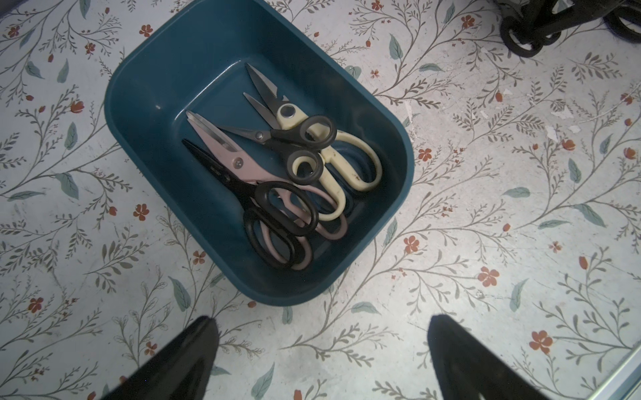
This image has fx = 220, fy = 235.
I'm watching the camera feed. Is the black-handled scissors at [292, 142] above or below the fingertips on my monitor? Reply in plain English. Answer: In the frame, the black-handled scissors at [292, 142] is above the fingertips.
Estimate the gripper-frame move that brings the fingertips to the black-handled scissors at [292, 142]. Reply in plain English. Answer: To get to the black-handled scissors at [292, 142]: 2.5 cm to the left, 3.8 cm up and 14.5 cm forward.
